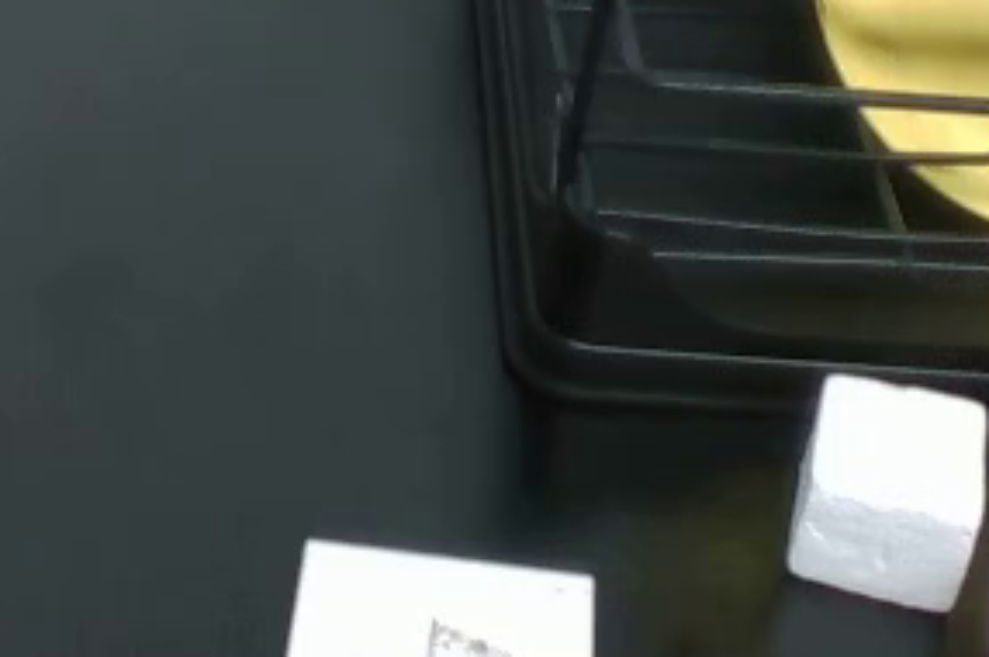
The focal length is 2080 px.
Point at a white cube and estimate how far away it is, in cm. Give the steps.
Pixel: (890, 499)
Edge pixels: (867, 593), (918, 388)
Size in pixels = √((918 - 867)² + (593 - 388)²) = 211 px
Real size ≈ 4.5 cm
Distance from the camera = focal length · real size / size in pixels = 2080 · 4.5 / 211 = 44.4 cm
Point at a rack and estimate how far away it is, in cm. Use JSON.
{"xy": [714, 240], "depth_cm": 48.8}
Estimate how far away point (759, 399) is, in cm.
46.4
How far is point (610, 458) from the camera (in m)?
0.448
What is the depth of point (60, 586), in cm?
40.1
